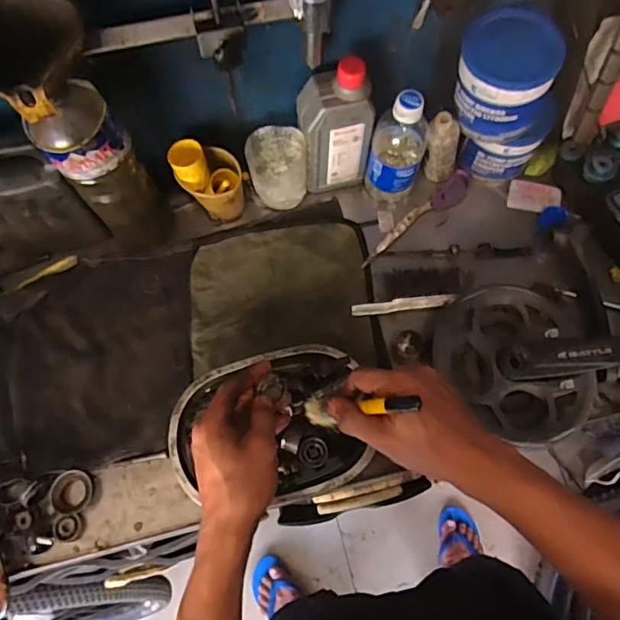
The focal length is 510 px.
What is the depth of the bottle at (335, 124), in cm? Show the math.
Endpoints: (341, 59), (360, 183)
True size: about 14.9 cm
Size in the image = sqrt((360 - 341)^2 + (183 - 59)^2) = 125 px
Depth = focal length * true size / size in the image = 510 * 14.9 / 125 = 60.8 cm
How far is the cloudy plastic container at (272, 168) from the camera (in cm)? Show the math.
Endpoints: (275, 125), (275, 210)
True size: about 10.5 cm
Size in the image = 210 - 125 = 85 px
Depth = focal length * true size / size in the image = 510 * 10.5 / 85 = 63.0 cm
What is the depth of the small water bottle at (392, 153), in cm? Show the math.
Endpoints: (412, 88), (384, 201)
True size: about 13.9 cm
Size in the image = sqrt((412 - 384)^2 + (201 - 88)^2) = 116 px
Depth = focal length * true size / size in the image = 510 * 13.9 / 116 = 61.1 cm
